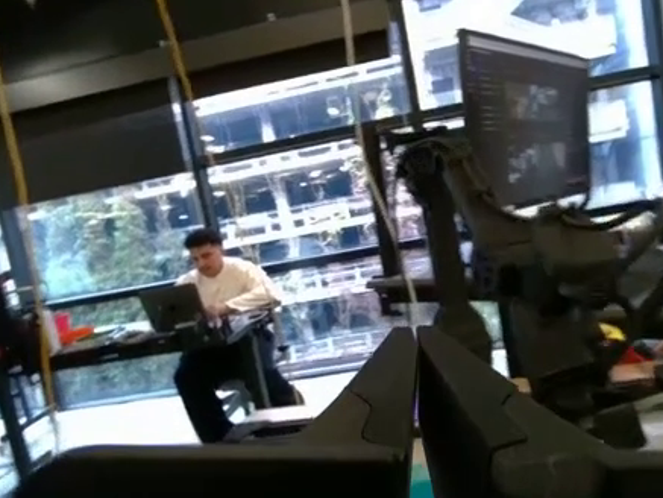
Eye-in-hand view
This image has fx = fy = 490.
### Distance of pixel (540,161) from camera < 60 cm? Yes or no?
No.

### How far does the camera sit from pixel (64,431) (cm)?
It's roughly 324.8 cm from the lens.

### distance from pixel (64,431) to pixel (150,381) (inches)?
Somewhere around 23.0 in.

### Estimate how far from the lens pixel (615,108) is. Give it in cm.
About 317.7 cm from the camera.

